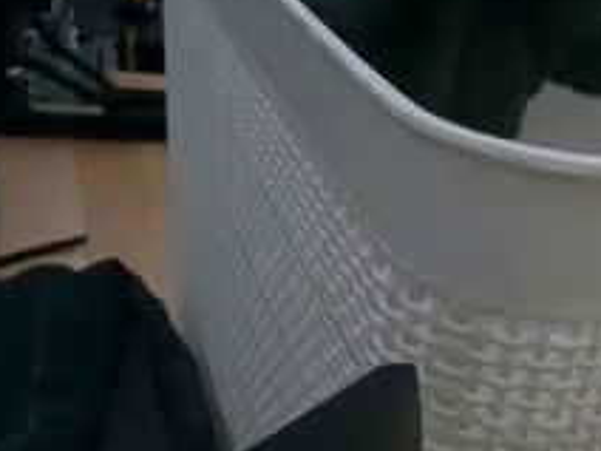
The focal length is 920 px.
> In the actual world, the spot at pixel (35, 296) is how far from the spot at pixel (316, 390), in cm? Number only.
19.0
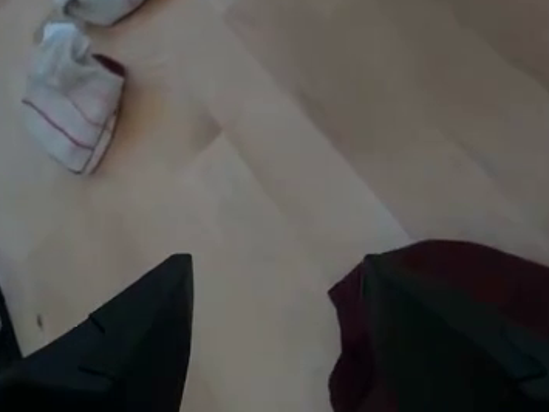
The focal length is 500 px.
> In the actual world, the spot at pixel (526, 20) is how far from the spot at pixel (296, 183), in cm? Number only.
13.3
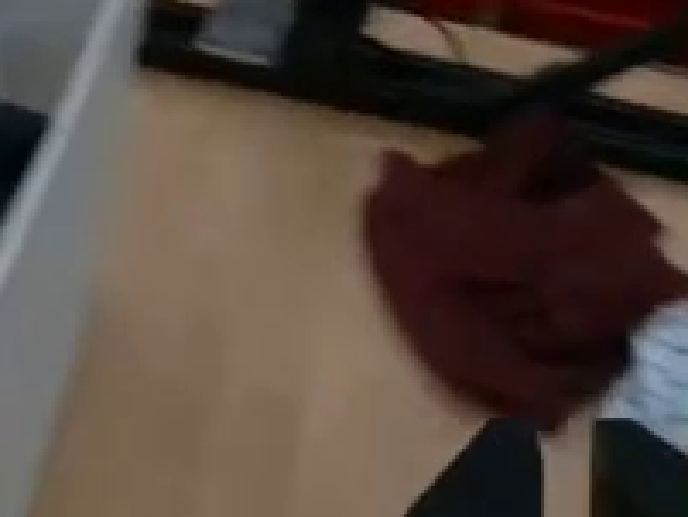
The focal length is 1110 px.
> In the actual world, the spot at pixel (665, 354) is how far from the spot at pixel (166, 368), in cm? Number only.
25.3
